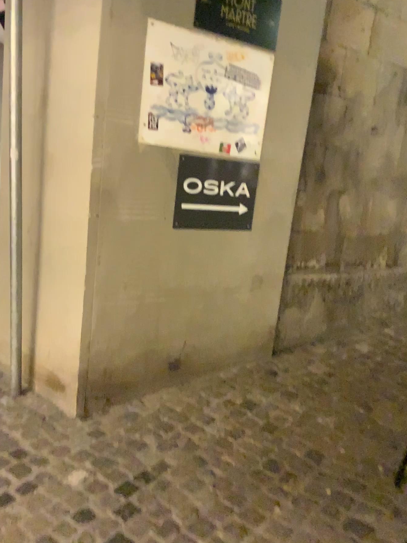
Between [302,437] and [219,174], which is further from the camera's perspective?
[219,174]

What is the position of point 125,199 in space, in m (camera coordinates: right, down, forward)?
(-0.39, -0.36, 2.44)

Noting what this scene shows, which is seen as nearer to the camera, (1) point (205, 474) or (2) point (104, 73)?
(1) point (205, 474)

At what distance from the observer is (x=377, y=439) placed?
244 cm

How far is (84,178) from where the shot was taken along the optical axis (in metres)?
2.38

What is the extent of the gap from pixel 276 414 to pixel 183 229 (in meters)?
1.13

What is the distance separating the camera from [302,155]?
10.4 feet

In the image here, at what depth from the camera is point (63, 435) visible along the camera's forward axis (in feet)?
7.74

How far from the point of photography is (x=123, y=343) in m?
2.63

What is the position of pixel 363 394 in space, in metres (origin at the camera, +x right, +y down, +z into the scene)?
(0.95, 0.73, 2.90)

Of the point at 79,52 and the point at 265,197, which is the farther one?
the point at 265,197

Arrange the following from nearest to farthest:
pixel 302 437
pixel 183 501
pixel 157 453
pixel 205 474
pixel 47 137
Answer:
pixel 183 501 < pixel 205 474 < pixel 157 453 < pixel 302 437 < pixel 47 137

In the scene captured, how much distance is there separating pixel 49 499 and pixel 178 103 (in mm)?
1910

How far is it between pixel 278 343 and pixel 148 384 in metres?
1.05

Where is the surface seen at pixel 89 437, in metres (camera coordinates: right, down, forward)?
(-0.55, 0.80, 2.34)

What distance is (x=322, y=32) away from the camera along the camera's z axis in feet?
9.81

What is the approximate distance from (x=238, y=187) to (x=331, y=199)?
936 mm

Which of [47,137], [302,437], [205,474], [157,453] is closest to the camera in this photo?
[205,474]

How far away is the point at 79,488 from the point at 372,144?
2.96 metres

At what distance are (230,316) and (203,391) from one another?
49 cm

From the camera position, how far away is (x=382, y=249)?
12.7 feet

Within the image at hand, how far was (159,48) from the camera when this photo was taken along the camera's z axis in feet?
7.74

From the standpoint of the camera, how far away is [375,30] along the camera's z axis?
3.28m
